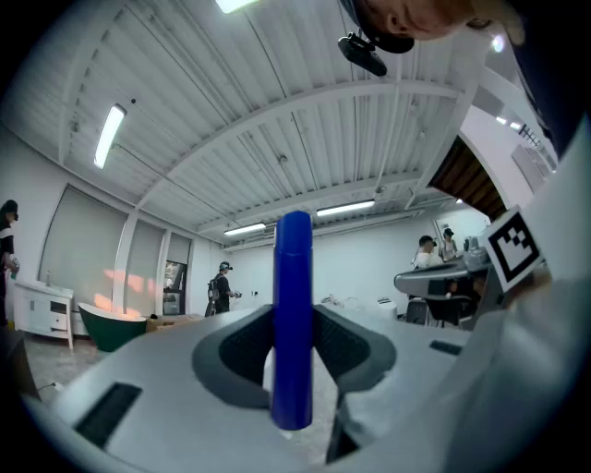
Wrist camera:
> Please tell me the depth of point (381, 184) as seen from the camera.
214.4cm
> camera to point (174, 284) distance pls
279.2cm
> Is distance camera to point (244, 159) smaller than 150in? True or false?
True
